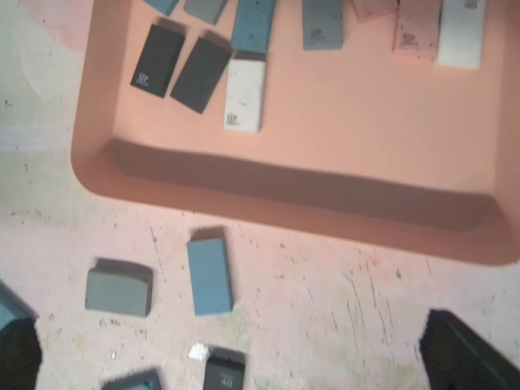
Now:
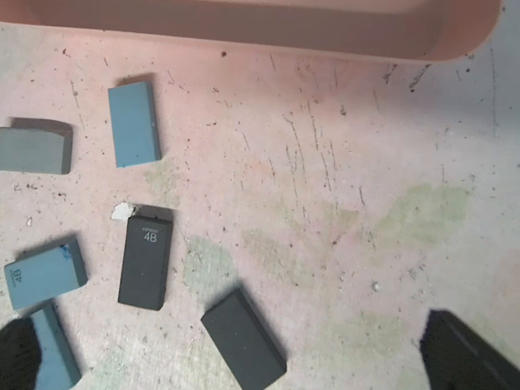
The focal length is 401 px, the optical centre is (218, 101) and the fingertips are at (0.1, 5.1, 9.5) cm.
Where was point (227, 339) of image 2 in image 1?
out of view
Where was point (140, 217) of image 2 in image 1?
[216, 361]
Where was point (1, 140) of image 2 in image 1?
[90, 282]
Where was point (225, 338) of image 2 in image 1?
out of view
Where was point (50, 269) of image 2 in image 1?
out of view
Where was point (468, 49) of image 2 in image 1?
[517, 256]
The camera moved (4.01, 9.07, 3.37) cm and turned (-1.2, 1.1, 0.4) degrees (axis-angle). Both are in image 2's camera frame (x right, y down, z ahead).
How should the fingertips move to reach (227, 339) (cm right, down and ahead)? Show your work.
Same point in image 1: out of view, so can't triangulate
Depth ≈ 21.4 cm
Right of the camera ≈ 0.5 cm
Down from the camera ≈ 11.9 cm
From the fingertips = (right, down, depth) - fingertips = (0.5, 11.9, 21.4) - (0.1, 5.1, 9.5) = (0.4, 6.8, 11.9) cm
Between the fingers? no
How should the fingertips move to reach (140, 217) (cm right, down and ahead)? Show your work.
Same point in image 1: (216, 361)
Lens distortion: small, but non-square pixels can throw off triangulation
Depth ≈ 23.0 cm
Right of the camera ≈ -4.5 cm
Down from the camera ≈ 6.2 cm
From the fingertips = (right, down, depth) - fingertips = (-4.5, 6.2, 23.0) - (0.1, 5.1, 9.5) = (-4.6, 1.1, 13.5) cm
Between the fingers? no
